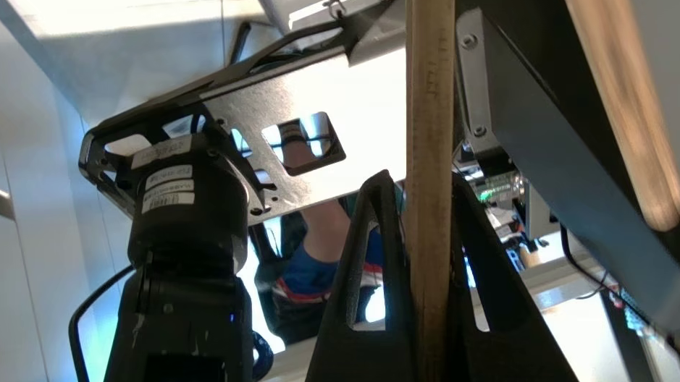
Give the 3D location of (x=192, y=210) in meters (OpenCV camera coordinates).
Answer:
(-0.103, 0.014, 0.338)

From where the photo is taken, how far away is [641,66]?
0.10m

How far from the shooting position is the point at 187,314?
308 millimetres

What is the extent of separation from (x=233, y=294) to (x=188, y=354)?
0.05 meters

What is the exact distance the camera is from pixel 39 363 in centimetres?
58.4

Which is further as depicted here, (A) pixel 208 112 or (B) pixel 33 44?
(B) pixel 33 44

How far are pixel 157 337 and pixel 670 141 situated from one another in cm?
29.1

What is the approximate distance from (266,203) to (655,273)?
1.021ft

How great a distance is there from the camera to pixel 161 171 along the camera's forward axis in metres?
0.36

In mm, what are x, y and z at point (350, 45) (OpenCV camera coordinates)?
(7, -99, 326)

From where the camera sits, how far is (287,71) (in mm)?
338

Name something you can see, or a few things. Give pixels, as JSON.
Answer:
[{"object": "wooden chopstick", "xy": [430, 90]}]

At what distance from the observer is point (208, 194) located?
13.85 inches

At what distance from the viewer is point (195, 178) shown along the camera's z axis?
0.35 meters

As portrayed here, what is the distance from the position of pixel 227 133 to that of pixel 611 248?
27.5cm

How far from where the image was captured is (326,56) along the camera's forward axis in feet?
1.09

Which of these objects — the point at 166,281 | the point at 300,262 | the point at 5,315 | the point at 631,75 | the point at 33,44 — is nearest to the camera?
the point at 631,75

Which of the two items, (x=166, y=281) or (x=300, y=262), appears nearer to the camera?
(x=166, y=281)
